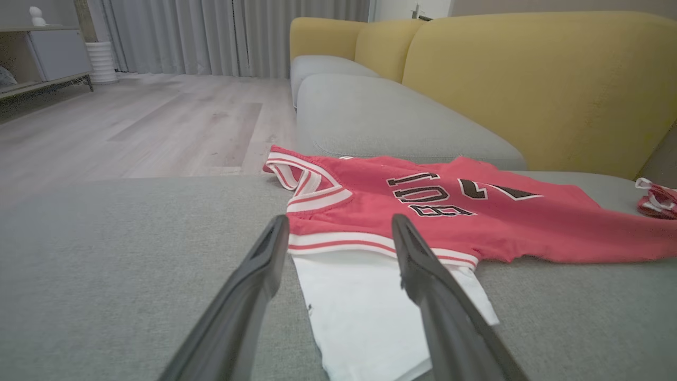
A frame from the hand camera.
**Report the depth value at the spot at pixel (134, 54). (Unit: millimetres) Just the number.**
2861

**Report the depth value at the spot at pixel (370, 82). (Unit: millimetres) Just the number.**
1150

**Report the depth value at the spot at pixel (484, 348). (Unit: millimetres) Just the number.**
56

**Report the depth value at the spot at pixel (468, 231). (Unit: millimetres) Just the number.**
242

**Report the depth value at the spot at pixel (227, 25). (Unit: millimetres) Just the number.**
2892

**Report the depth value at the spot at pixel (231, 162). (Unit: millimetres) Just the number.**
1197

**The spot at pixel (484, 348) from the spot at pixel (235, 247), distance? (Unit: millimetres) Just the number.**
212

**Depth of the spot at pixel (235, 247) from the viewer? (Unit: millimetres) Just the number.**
228

